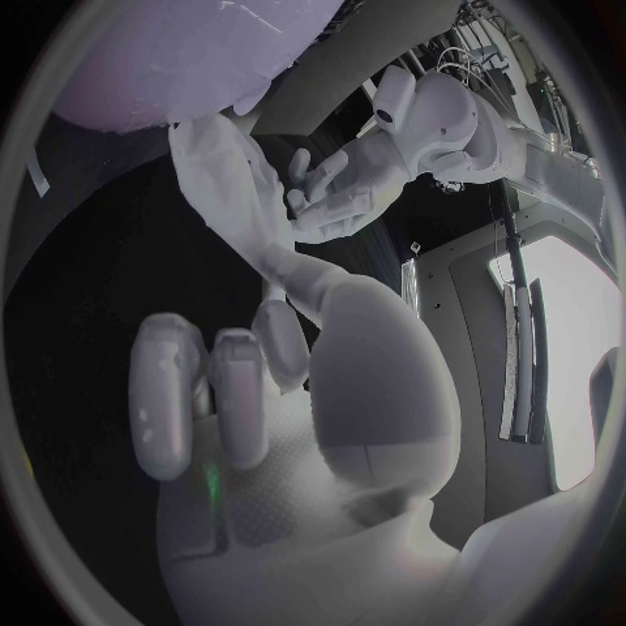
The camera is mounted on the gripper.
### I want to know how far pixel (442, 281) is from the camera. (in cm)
195.5 cm

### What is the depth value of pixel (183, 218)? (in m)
0.452 m

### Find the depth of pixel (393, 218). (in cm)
254.3 cm

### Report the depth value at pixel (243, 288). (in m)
0.584 m

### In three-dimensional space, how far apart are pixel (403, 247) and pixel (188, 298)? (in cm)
314.8 cm

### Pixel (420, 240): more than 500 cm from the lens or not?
No

